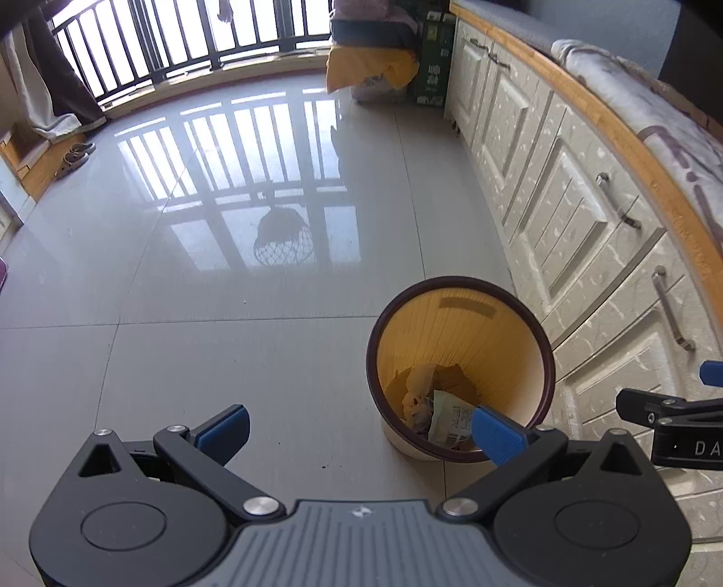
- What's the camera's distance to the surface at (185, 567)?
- 4.0 cm.
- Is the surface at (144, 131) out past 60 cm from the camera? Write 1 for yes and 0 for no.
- 1
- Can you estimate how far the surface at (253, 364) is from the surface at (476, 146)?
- 87.2 cm.
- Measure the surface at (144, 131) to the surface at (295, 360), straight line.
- 159.3 cm.
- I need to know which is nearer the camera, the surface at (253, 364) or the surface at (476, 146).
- The surface at (253, 364).
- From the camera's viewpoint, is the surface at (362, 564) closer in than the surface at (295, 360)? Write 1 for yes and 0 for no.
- 1
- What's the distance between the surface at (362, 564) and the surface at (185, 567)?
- 3.0 cm.
